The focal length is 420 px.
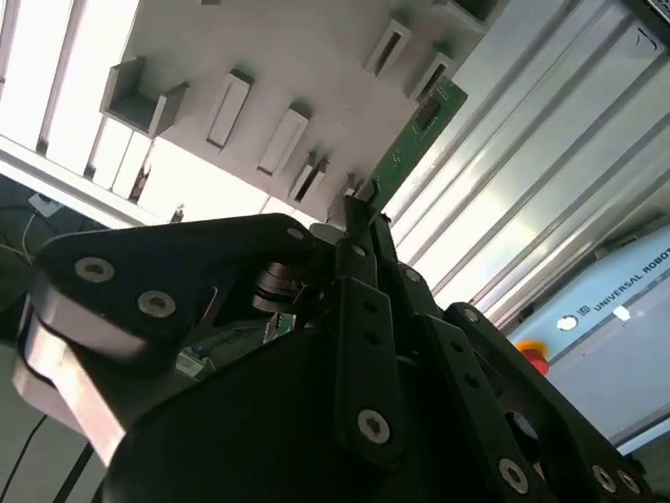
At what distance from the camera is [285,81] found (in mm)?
295

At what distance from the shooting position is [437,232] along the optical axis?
36.6 centimetres

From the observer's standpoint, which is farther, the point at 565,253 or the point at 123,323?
the point at 565,253

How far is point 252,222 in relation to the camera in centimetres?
11.2

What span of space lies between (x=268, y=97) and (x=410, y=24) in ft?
0.360

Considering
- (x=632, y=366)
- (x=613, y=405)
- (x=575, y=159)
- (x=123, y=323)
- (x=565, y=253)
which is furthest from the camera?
(x=613, y=405)

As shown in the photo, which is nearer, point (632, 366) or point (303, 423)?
point (303, 423)

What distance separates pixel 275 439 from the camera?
0.064 m

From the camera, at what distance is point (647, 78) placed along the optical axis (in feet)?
0.961

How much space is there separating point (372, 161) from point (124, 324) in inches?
10.94

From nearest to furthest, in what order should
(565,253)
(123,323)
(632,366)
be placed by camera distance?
(123,323)
(565,253)
(632,366)

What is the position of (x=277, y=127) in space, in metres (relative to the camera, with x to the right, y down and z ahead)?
(-0.041, -0.089, 0.305)

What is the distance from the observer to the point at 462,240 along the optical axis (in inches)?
14.55

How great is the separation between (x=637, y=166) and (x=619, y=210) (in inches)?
1.54

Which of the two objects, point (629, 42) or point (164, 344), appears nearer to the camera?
point (164, 344)

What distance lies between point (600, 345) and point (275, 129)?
0.355 m

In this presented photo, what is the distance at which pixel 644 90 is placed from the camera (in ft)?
0.975

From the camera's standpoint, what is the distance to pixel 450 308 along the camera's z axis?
0.124m

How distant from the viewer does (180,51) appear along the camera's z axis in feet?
0.941

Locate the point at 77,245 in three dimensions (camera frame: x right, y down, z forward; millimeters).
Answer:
(-48, -1, 78)

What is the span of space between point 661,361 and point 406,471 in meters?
0.456

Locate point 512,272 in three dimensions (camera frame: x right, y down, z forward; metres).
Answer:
(0.167, 0.023, 0.385)

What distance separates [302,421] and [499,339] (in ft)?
0.238
